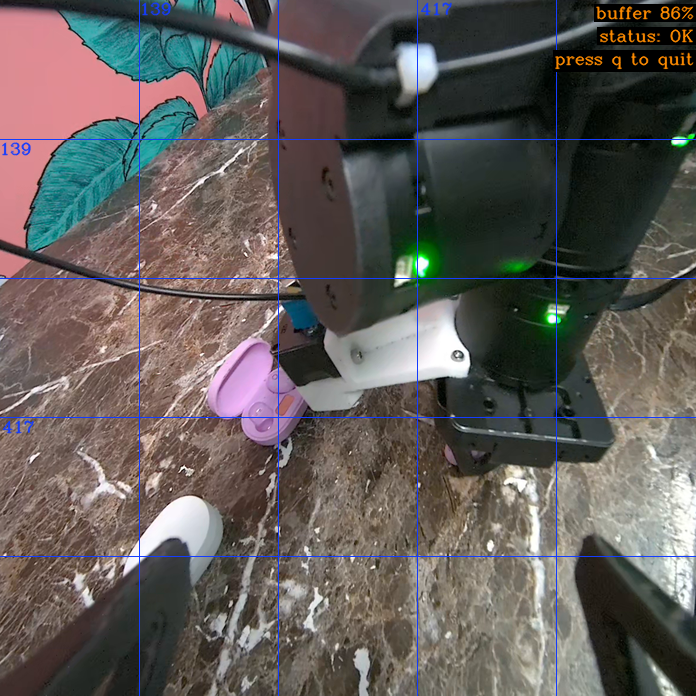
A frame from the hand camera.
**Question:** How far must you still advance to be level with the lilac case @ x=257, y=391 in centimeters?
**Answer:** 18.8 cm.

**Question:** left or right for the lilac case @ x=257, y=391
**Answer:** Left.

